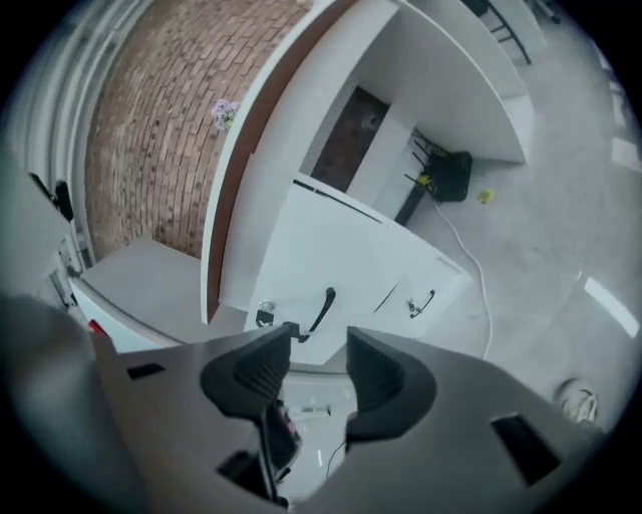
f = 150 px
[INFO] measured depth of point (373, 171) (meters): 0.592
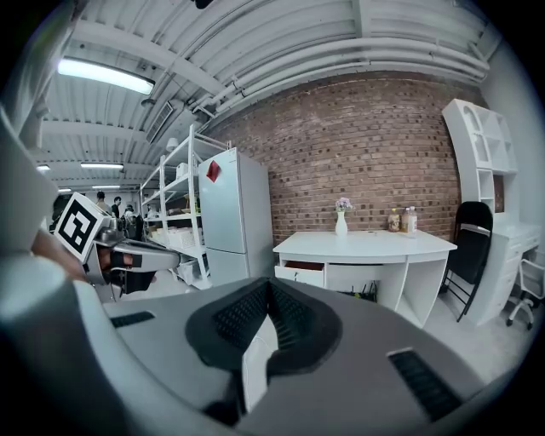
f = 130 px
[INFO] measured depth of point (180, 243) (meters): 1.387
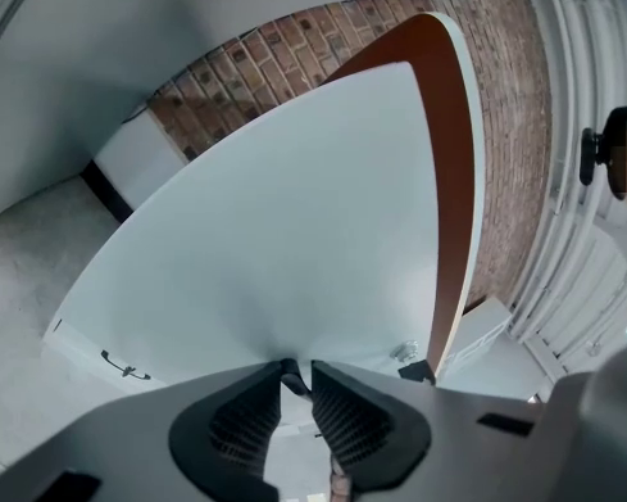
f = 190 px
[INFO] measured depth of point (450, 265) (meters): 0.197
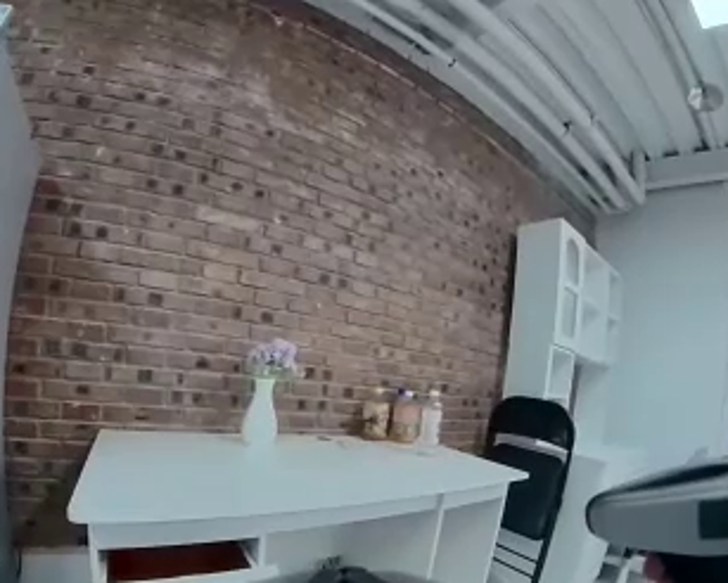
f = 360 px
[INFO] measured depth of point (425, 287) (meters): 1.616
